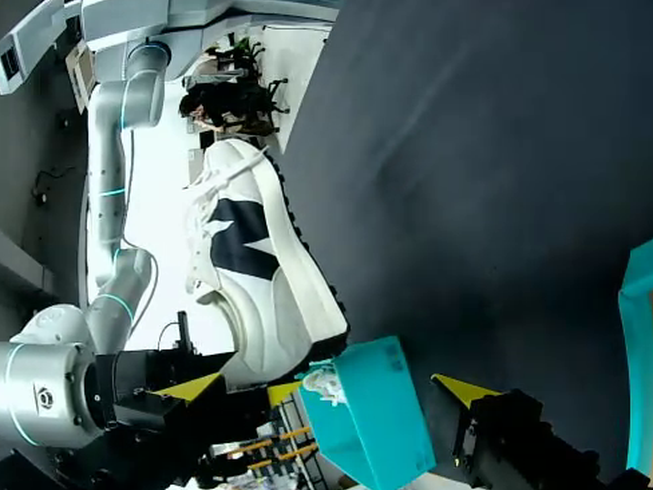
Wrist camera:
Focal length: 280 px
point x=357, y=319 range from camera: 64.3 centimeters
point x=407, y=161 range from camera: 41.8 centimeters
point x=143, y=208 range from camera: 321.7 centimeters
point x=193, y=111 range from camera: 267.5 centimeters
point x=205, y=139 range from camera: 348.9 centimeters
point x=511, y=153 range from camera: 25.6 centimeters
